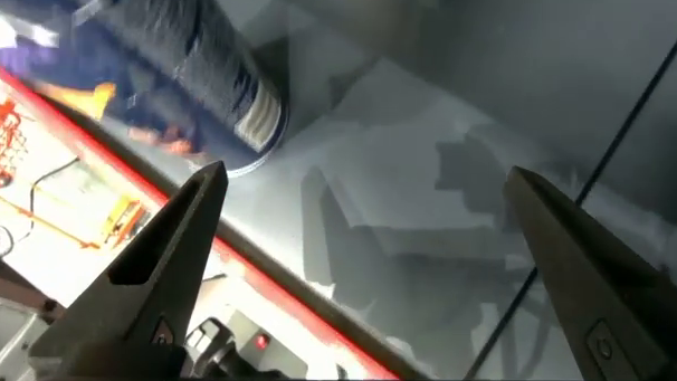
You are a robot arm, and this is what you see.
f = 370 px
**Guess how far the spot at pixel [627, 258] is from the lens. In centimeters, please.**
roughly 8.0 centimeters

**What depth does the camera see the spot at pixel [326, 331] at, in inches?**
roughly 7.4 inches

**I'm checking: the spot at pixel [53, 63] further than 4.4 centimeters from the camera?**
yep

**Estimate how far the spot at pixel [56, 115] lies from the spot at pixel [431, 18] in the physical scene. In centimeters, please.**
roughly 24.0 centimeters

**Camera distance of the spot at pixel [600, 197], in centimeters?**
roughly 18.9 centimeters

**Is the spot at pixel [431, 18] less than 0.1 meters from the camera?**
nope

